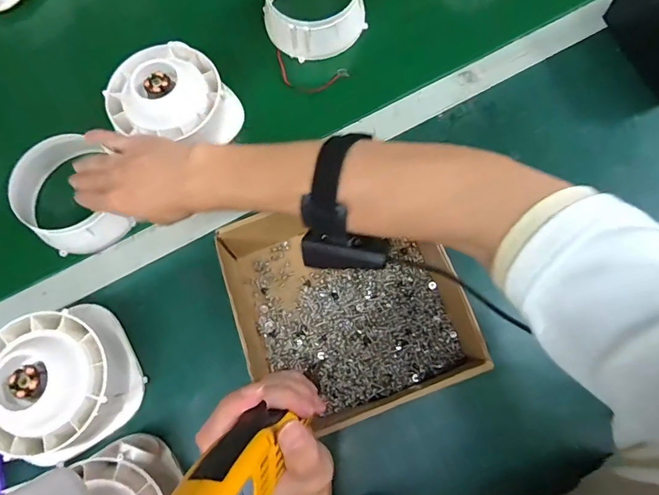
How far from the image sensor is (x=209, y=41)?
2.496 feet

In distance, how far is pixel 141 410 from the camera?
428mm

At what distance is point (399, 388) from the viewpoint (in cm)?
41.6

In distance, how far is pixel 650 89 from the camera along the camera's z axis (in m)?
0.500

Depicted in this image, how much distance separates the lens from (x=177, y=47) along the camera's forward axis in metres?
0.513

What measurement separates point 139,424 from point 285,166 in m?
0.302

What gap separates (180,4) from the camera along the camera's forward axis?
2.351ft

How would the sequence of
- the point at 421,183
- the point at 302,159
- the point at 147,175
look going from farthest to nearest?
the point at 147,175 > the point at 302,159 > the point at 421,183

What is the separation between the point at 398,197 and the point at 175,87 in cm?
32.4

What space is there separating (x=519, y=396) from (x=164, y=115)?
1.541 ft

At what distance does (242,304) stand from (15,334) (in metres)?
0.221

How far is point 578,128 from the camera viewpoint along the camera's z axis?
484 mm

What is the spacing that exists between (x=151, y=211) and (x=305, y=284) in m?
0.170

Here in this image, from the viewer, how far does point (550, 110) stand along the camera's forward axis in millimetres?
492

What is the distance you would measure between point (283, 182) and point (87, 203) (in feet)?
0.753

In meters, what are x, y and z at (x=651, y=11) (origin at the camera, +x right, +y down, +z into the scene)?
(0.358, -0.262, 0.488)

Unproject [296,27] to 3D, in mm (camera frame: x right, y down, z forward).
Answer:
(-38, -258, 516)

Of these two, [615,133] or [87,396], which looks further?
[615,133]

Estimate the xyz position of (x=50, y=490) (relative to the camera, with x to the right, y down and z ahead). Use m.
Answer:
(-0.213, 0.185, 0.323)

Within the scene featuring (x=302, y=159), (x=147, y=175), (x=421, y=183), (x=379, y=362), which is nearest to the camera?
(x=421, y=183)

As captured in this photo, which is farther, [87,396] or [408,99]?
[408,99]

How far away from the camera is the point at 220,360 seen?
17.25 inches

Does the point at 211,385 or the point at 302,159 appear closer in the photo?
the point at 302,159
